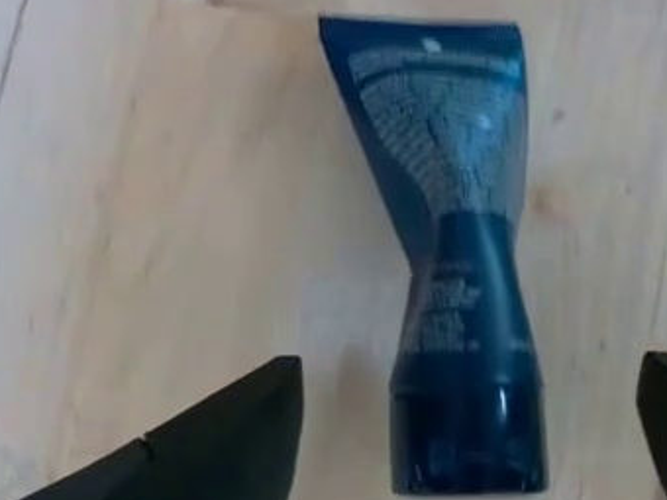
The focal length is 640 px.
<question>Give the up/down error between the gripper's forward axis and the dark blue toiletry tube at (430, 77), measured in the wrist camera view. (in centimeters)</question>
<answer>4.9 cm up</answer>
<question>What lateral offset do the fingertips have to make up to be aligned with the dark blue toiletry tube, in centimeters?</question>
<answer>0.9 cm left</answer>
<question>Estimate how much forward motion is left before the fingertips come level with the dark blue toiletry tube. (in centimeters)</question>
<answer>2.8 cm</answer>
